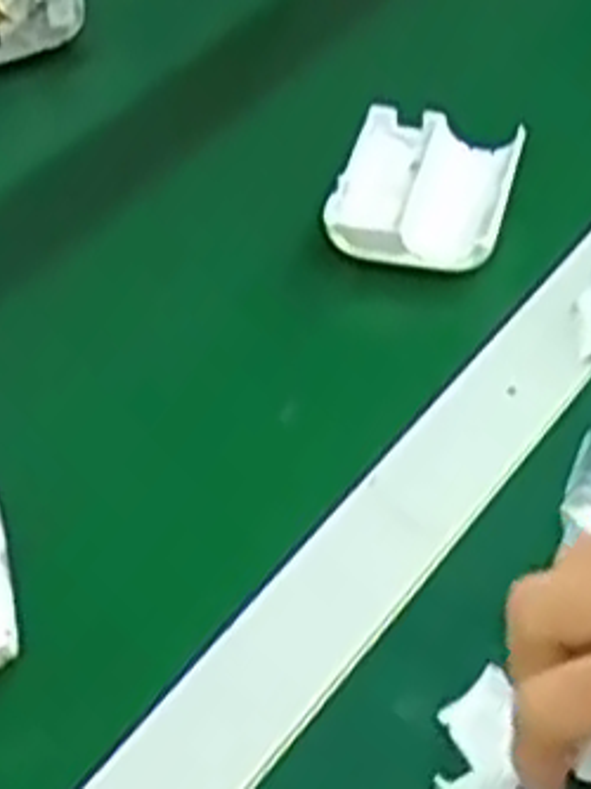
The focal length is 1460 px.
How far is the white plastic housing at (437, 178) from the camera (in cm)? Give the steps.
Endpoints: (336, 179), (506, 207)
Actual size: about 7.1 cm
Size in pixels = sqrt((506 - 336)^2 + (207 - 179)^2) = 172 px
Depth = focal length * actual size / size in pixels = 1460 * 7.1 / 172 = 60.3 cm
